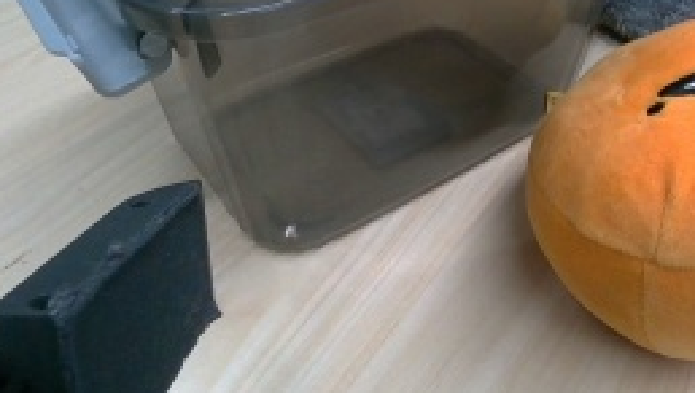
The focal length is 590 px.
(1) When you look at this photo, can you tell me which of the two, pixel <507, 230> or pixel <690, 47>, is positioned farther away from the camera that took it? Tell me briefly.
Solution: When pixel <507, 230> and pixel <690, 47> are compared by camera distance, the farther is pixel <507, 230>.
(2) How far away from the viewer does pixel <629, 22> sit? Tell me briefly.
Solution: The distance from the camera to pixel <629, 22> is 354 millimeters.
(3) Which of pixel <311, 359> and pixel <36, 138> is at the front, depth-wise? Tell me briefly.
Solution: Between pixel <311, 359> and pixel <36, 138>, the lens is nearest to pixel <311, 359>.
(4) Determine the distance from pixel <311, 359> to pixel <507, 230>. Tell me briefly.
Solution: Pixel <507, 230> lies at a distance from pixel <311, 359> of about 104 millimeters.
(5) How far away does pixel <623, 353> sit from the point where this was shot? Tell me briefly.
Solution: From the lens, pixel <623, 353> is about 214 millimeters away.
(6) At what distance from the camera does pixel <480, 332> appear? Tell me briefly.
Solution: Along the camera's viewing axis, pixel <480, 332> is 226 millimeters out.
